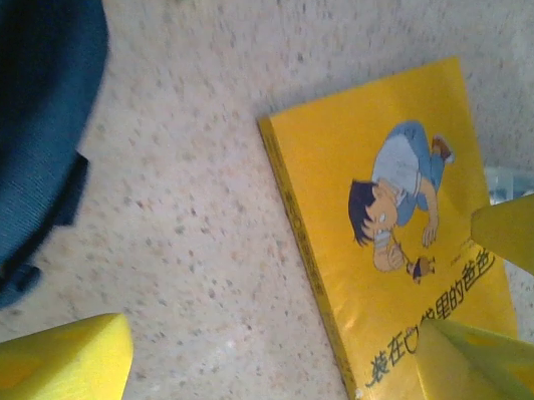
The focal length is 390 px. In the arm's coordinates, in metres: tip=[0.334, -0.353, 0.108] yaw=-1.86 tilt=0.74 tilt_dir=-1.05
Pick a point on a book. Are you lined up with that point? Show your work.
Book: pixel (388, 246)
Where the gripper would land, going straight down: (163, 279)
Gap right in the image ~ 0.124 m
Gap up in the image ~ 0.010 m
Image right, in the arm's axes = (cos(yaw), sin(yaw)) = (cos(-1.86), sin(-1.86)) = (-0.285, -0.958)
Image up, in the arm's axes = (-sin(yaw), cos(yaw)) = (0.958, -0.285)
Move = gap right * image right + gap up * image up = 0.124 * (-0.285, -0.958) + 0.010 * (0.958, -0.285) = (-0.026, -0.122) m
New position = tip + move = (0.334, -0.353) + (-0.026, -0.122) = (0.308, -0.475) m
Length of the move = sqrt((-0.026)**2 + (-0.122)**2) = 0.125 m
Lined up (within 0.02 m)? 0.125 >= 0.02, so no
